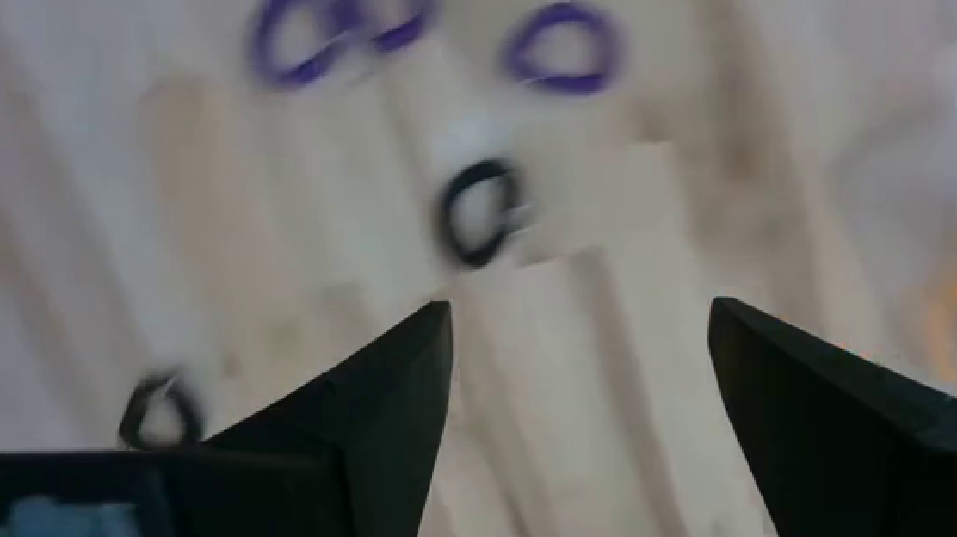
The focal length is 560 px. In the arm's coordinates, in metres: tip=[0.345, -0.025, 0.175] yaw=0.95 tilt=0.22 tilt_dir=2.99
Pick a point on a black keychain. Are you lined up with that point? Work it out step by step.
Black keychain: at (479, 209)
Going straight down, the gripper lands at: (596, 214)
Error right in the image ~ -0.061 m
Error up in the image ~ 0.002 m
Image right, in the arm's axes = (cos(yaw), sin(yaw)) = (cos(0.95), sin(0.95)) = (0.582, 0.813)
Image up, in the arm's axes = (-sin(yaw), cos(yaw)) = (-0.813, 0.582)
Move = error right * image right + error up * image up = -0.061 * (0.582, 0.813) + 0.002 * (-0.813, 0.582) = (-0.037, -0.048) m
Target = tip + move = (0.345, -0.025) + (-0.037, -0.048) = (0.308, -0.073) m
Distance to move = sqrt((-0.037)**2 + (-0.048)**2) = 0.061 m
Lined up (within 0.02 m)? 0.061 >= 0.02, so no
